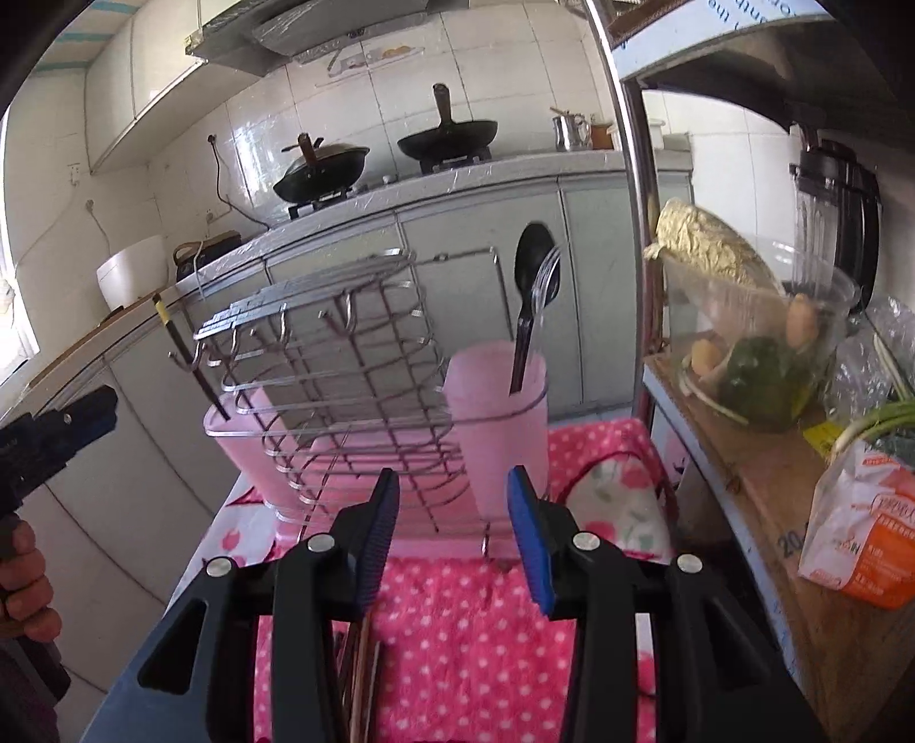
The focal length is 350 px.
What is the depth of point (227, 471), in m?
1.022
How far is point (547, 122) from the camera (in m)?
1.032
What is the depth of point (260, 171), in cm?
113.8
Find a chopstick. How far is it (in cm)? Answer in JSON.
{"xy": [201, 378], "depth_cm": 25.2}
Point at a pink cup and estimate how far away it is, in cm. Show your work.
Pixel: (478, 380)
Edges: (458, 440), (547, 417)
Apparent span = sqrt((547 - 458)**2 + (440 - 417)**2) = 92 px
True span ~ 5.4 cm
Distance = focal length * true span / apparent span = 350 * 5.4 / 92 = 20.5 cm
